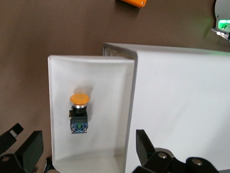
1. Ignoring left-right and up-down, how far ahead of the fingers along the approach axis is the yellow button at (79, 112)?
approximately 15.0 cm
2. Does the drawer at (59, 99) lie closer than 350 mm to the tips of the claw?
yep
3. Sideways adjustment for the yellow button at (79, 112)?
left: 2.9 cm
